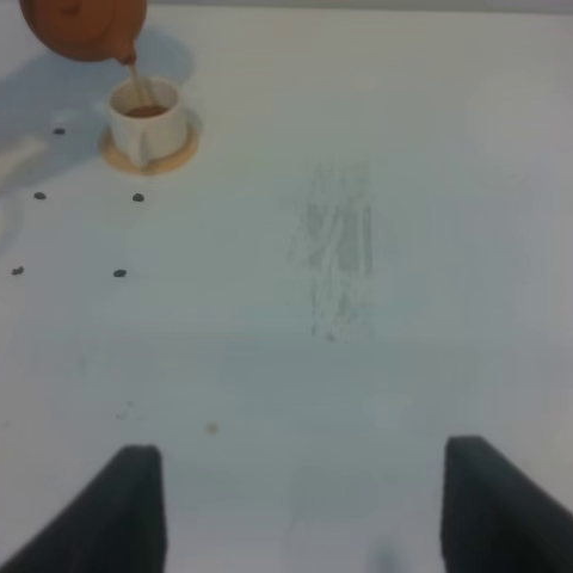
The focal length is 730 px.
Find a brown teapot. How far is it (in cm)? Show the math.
Location: (86, 30)
Edge pixels: (32, 32), (139, 32)
Size in pixels = 139 - 32 = 107 px
Physical size ≈ 6.3 cm
Depth = focal length × physical size / size in pixels = 730 × 6.3 / 107 = 43.0 cm
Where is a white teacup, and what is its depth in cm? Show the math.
Location: (147, 140)
Edge pixels: (112, 128), (186, 115)
Size in pixels = √((186 - 112)² + (128 - 115)²) = 75 px
Physical size ≈ 5.3 cm
Depth = focal length × physical size / size in pixels = 730 × 5.3 / 75 = 51.6 cm
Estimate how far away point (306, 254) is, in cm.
47.9
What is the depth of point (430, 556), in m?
0.347
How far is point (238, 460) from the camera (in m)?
0.381
